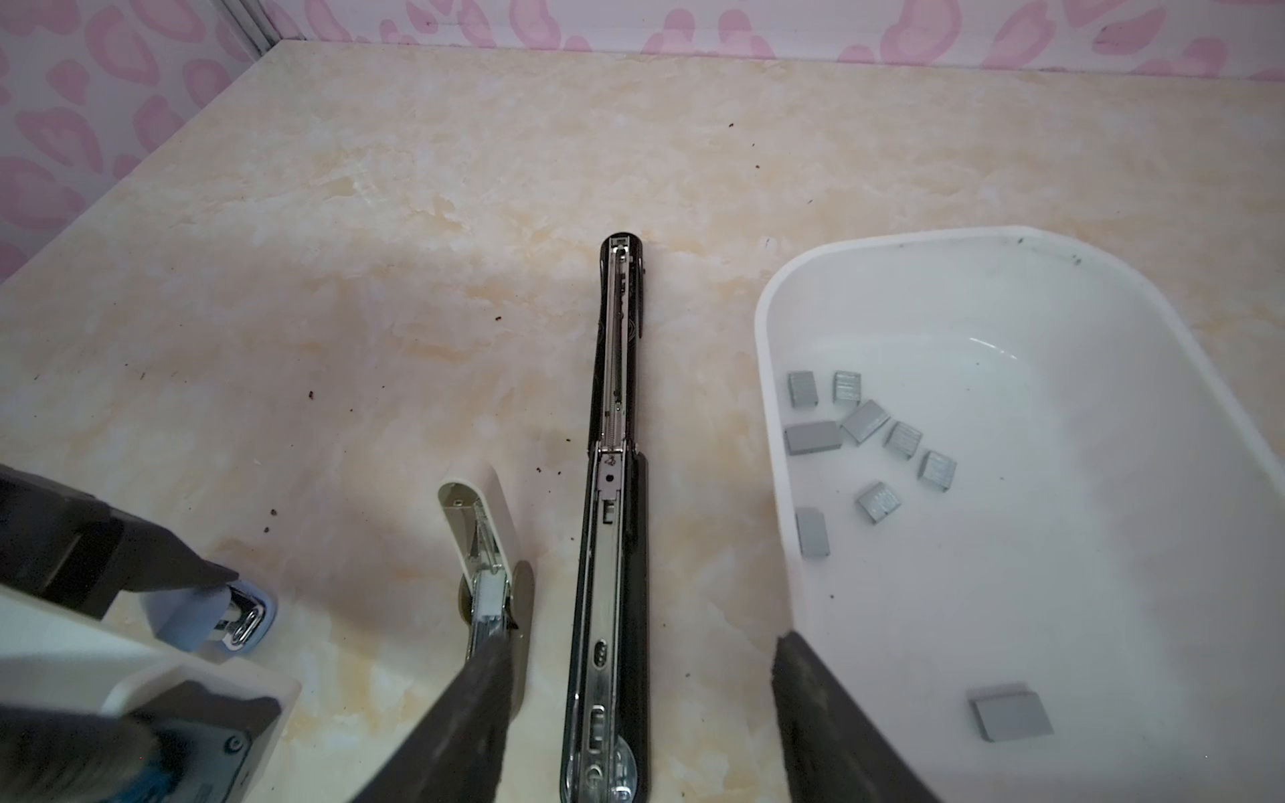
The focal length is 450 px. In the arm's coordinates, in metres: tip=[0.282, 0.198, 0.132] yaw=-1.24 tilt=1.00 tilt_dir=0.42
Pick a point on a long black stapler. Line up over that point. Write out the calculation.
Long black stapler: at (611, 389)
Spot straight below the gripper: (673, 669)
Gap right in the image ≈ -0.025 m
Gap up in the image ≈ 0.123 m
Image right, in the arm's axes = (cos(yaw), sin(yaw)) = (cos(-1.24), sin(-1.24)) = (0.325, -0.946)
Image up, in the arm's axes = (-sin(yaw), cos(yaw)) = (0.946, 0.325)
Move = gap right × image right + gap up × image up = -0.025 × (0.325, -0.946) + 0.123 × (0.946, 0.325) = (0.108, 0.064) m
Goal = tip + move = (0.282, 0.198) + (0.108, 0.064) = (0.390, 0.262) m
Length of the move = √(0.108² + 0.064²) = 0.126 m
Lined up before the move (within 0.02 m)? 0.126 ≥ 0.02, so no
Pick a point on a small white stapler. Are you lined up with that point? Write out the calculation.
Small white stapler: at (487, 514)
Spot straight below the gripper: (673, 669)
Gap right in the image ≈ -0.071 m
Gap up in the image ≈ 0.053 m
Image right, in the arm's axes = (cos(yaw), sin(yaw)) = (cos(-1.24), sin(-1.24)) = (0.325, -0.946)
Image up, in the arm's axes = (-sin(yaw), cos(yaw)) = (0.946, 0.325)
Move = gap right × image right + gap up × image up = -0.071 × (0.325, -0.946) + 0.053 × (0.946, 0.325) = (0.027, 0.084) m
Goal = tip + move = (0.282, 0.198) + (0.027, 0.084) = (0.309, 0.282) m
Length of the move = √(0.027² + 0.084²) = 0.088 m
Lined up (within 0.02 m)? 0.088 ≥ 0.02, so no
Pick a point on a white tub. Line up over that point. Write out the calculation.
White tub: at (768, 389)
Spot straight below the gripper: (673, 669)
Gap right in the image ≈ 0.049 m
Gap up in the image ≈ 0.093 m
Image right, in the arm's axes = (cos(yaw), sin(yaw)) = (cos(-1.24), sin(-1.24)) = (0.325, -0.946)
Image up, in the arm's axes = (-sin(yaw), cos(yaw)) = (0.946, 0.325)
Move = gap right × image right + gap up × image up = 0.049 × (0.325, -0.946) + 0.093 × (0.946, 0.325) = (0.104, -0.016) m
Goal = tip + move = (0.282, 0.198) + (0.104, -0.016) = (0.386, 0.182) m
Length of the move = √(0.104² + (-0.016)²) = 0.105 m
Lined up before the move (within 0.02 m)? 0.105 ≥ 0.02, so no
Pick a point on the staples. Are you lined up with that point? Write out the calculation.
Staples: at (865, 420)
Spot straight below the gripper: (673, 669)
Gap right in the image ≈ 0.108 m
Gap up in the image ≈ 0.107 m
Image right, in the arm's axes = (cos(yaw), sin(yaw)) = (cos(-1.24), sin(-1.24)) = (0.325, -0.946)
Image up, in the arm's axes = (-sin(yaw), cos(yaw)) = (0.946, 0.325)
Move = gap right × image right + gap up × image up = 0.108 × (0.325, -0.946) + 0.107 × (0.946, 0.325) = (0.136, -0.067) m
Goal = tip + move = (0.282, 0.198) + (0.136, -0.067) = (0.418, 0.131) m
Length of the move = √(0.136² + (-0.067)²) = 0.152 m
Lined up (within 0.02 m)? 0.152 ≥ 0.02, so no
